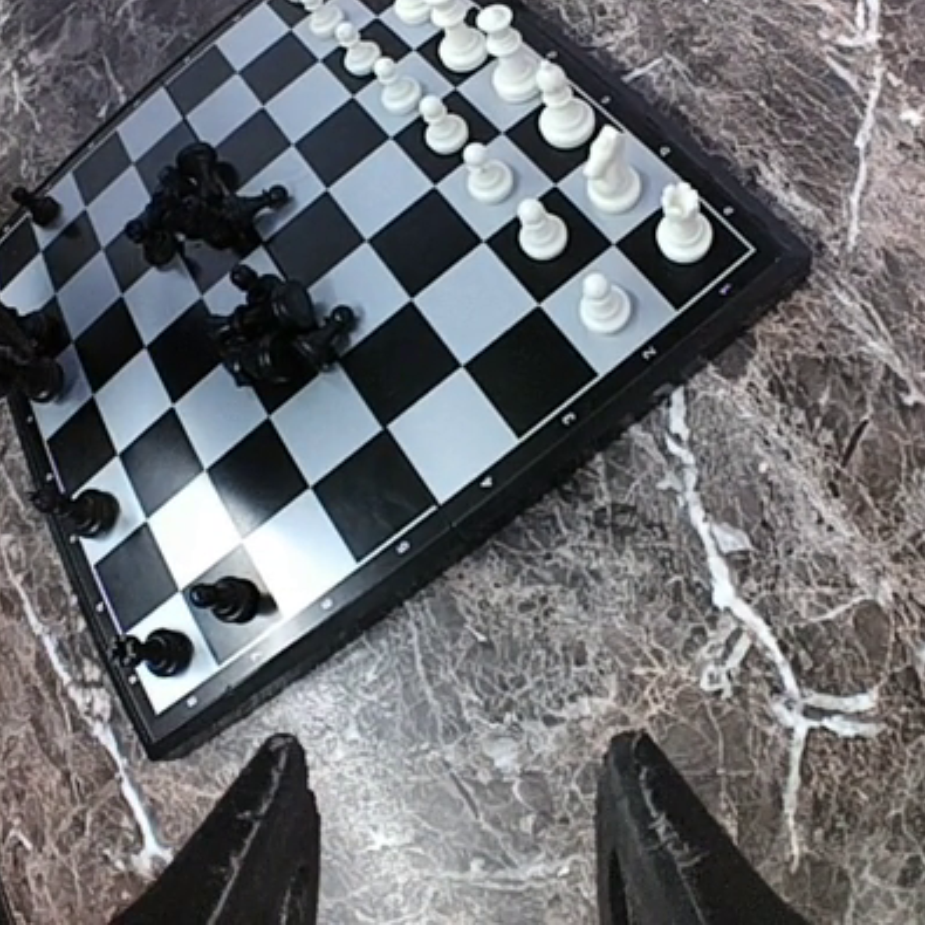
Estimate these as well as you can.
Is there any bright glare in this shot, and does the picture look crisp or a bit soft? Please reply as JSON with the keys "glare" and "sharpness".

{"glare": true, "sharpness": "a bit soft"}

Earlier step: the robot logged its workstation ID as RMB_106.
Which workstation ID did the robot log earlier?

RMB_106

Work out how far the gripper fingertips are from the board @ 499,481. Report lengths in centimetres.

15.1 cm

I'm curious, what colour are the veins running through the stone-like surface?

White

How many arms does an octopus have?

An octopus has eight arms.

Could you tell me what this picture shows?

A chessboard with white pieces lined up along one side and black pieces partly heaped in piles sits on a marbled surface, with two dark gripper fingers at the bottom edge.

